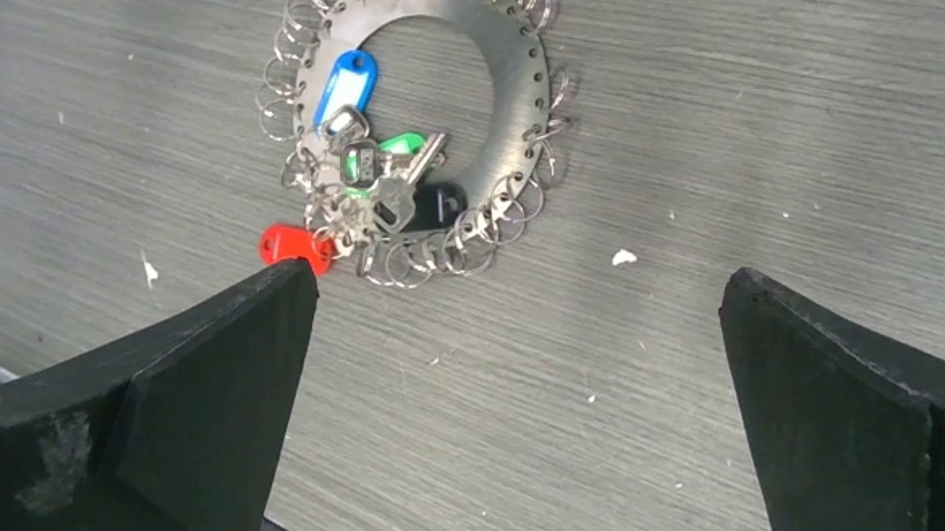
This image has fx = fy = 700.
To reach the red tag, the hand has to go left.
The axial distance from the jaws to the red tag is 13.6 cm.
